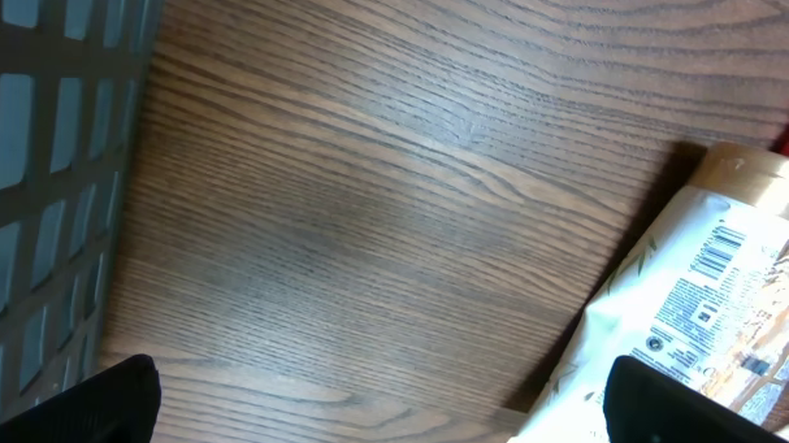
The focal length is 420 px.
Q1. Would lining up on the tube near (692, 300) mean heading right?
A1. yes

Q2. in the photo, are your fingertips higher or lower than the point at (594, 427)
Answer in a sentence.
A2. In the photo, the fingertips appear higher than the point at (594, 427).

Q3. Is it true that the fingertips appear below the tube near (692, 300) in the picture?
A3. Yes.

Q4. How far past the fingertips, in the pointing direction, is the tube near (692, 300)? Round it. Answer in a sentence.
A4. The forward distance from the fingertips along the tool axis to the tube near (692, 300) is 11 cm.

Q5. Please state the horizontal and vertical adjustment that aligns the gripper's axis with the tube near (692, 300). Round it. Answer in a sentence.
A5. The in-plane displacement from the gripper axis to the tube near (692, 300) amounts to 16 cm right and 6 cm down.

